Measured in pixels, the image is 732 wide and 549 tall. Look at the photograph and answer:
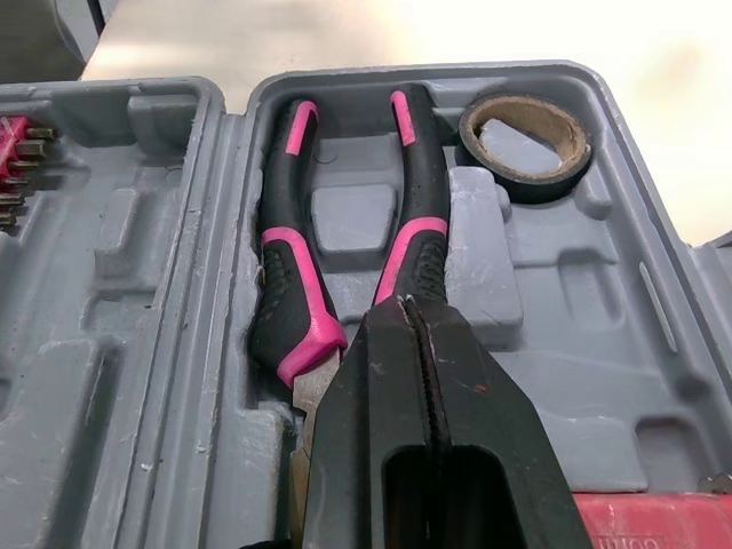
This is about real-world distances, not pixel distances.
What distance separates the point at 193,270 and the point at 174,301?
0.034 feet

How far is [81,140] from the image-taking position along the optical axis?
0.165 m

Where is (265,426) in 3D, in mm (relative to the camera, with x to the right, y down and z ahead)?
(-24, 36, 104)

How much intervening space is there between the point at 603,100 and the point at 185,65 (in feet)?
0.542

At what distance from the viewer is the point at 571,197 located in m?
0.139

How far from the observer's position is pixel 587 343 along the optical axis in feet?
0.382

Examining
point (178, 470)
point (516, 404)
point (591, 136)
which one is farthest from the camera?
point (591, 136)

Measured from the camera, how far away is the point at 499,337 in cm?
11.7

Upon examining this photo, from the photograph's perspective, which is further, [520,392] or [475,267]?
[475,267]

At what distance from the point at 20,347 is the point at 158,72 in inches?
4.93

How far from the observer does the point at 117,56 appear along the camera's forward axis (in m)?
0.197

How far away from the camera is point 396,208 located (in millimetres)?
142

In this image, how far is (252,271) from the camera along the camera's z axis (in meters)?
0.125

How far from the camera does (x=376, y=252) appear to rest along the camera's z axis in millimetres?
133

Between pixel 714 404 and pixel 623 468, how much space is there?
2.5 centimetres

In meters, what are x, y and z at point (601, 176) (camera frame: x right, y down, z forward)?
(0.073, -0.030, 0.139)

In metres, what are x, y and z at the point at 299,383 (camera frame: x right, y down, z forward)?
(-0.016, 0.026, 0.106)

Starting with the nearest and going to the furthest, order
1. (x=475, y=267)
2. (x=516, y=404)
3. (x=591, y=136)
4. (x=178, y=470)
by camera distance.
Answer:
(x=516, y=404) → (x=178, y=470) → (x=475, y=267) → (x=591, y=136)

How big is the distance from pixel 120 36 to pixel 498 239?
0.649 ft

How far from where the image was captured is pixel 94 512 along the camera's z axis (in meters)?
0.093

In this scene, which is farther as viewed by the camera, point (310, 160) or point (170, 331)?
point (310, 160)

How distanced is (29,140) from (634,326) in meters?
0.200

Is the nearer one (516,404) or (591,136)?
(516,404)
